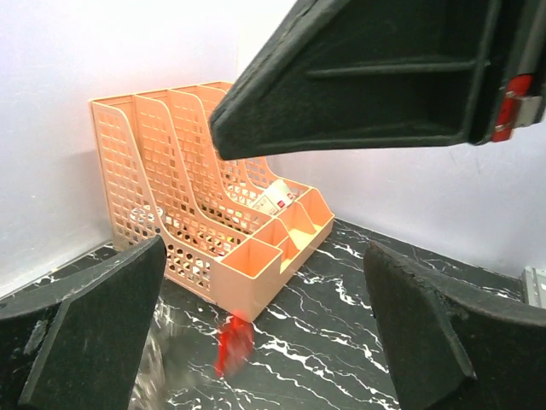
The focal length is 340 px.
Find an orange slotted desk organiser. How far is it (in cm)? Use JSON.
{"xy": [234, 254], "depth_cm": 51.8}
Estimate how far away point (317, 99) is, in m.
0.10
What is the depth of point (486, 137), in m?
0.10
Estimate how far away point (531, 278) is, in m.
0.65
